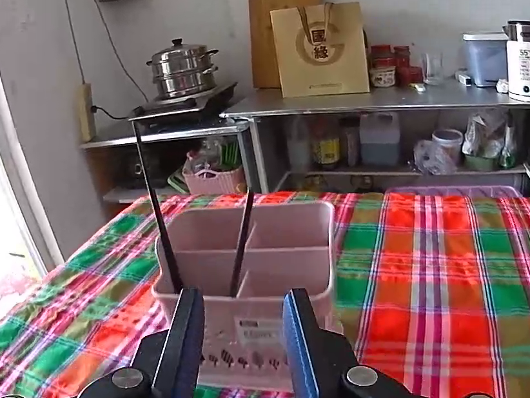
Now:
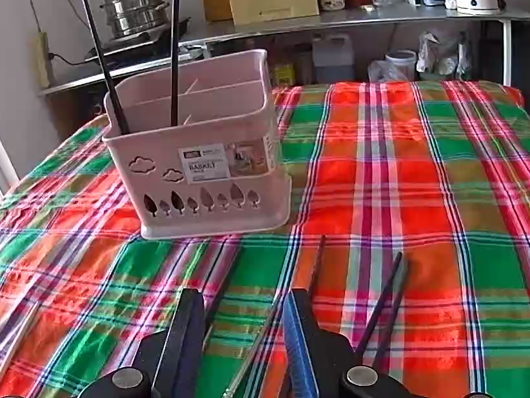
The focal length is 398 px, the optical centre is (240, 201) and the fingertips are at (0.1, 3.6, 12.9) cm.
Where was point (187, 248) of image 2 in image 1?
out of view
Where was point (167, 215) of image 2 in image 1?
[215, 366]
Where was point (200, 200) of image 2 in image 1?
[251, 360]
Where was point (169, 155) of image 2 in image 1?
[224, 320]
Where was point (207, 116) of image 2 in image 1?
[267, 282]
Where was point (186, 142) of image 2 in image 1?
[243, 313]
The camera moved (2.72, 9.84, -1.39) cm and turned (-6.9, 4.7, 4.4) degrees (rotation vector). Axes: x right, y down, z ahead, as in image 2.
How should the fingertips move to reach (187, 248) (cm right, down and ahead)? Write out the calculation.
Same point in image 1: out of view, so can't triangulate
Estimated depth ≈ 35.4 cm
Right of the camera = (x - centre x) × depth / focal length = (187 - 240) × 35.4 / 398 = -4.7 cm
Down from the camera = (y - centre y) × depth / focal length = (248 - 201) × 35.4 / 398 = 4.2 cm
From the fingertips = (right, down, depth) - fingertips = (-4.7, 4.2, 35.4) - (0.1, 3.6, 12.9) = (-4.8, 0.6, 22.5) cm
If I closed now, would that point be between the fingertips? no
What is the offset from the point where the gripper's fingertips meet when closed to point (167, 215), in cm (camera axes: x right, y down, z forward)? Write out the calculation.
Same point in image 1: (215, 366)
Lens distortion: too large to triangulate
Estimated depth ≈ 36.9 cm
Right of the camera = (x - centre x) × depth / focal length = (167 - 240) × 36.9 / 398 = -6.8 cm
Down from the camera = (y - centre y) × depth / focal length = (215 - 201) × 36.9 / 398 = 1.3 cm
From the fingertips = (right, down, depth) - fingertips = (-6.8, 1.3, 36.9) - (0.1, 3.6, 12.9) = (-6.9, -2.3, 24.0) cm
If I closed now, would that point be between the fingertips? no
